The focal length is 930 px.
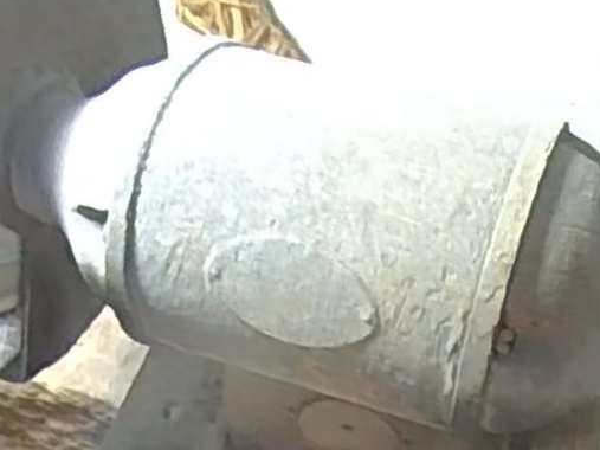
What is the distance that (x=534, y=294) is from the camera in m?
0.38

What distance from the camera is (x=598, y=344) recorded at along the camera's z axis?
39.5 cm

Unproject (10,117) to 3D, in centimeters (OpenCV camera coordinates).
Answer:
(-14.5, -5.3, 50.8)

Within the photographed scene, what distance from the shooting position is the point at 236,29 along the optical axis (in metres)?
1.01

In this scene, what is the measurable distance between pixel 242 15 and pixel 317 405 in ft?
1.83

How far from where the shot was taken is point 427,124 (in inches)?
16.43

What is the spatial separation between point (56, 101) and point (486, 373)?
29.0 cm

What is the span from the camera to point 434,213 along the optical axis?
0.39 meters

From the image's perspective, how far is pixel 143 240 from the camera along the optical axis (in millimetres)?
434

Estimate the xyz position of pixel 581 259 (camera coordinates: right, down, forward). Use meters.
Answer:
(0.120, 0.015, 0.383)

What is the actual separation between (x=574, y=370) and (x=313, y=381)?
125 millimetres

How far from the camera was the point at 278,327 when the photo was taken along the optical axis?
1.388ft

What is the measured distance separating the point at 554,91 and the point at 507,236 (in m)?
0.71

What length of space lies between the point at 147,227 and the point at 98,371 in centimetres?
43.1

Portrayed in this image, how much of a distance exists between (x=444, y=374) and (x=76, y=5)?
0.972 feet

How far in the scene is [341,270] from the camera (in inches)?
15.77

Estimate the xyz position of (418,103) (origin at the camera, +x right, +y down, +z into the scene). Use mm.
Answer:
(56, -55, 432)

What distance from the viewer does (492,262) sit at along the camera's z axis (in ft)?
1.24
